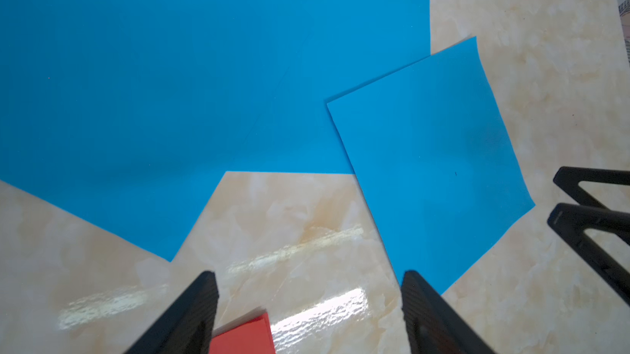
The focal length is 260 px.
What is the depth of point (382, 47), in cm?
23.9
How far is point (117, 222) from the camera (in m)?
0.161
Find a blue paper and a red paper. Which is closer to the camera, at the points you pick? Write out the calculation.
Blue paper: at (422, 132), depth ≈ 24.6 cm
Red paper: at (242, 353), depth ≈ 17.8 cm
Depths: 17.8 < 24.6
Closer to the camera: red paper
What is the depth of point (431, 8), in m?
0.264
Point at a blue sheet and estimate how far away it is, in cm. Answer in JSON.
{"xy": [122, 54], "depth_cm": 16.9}
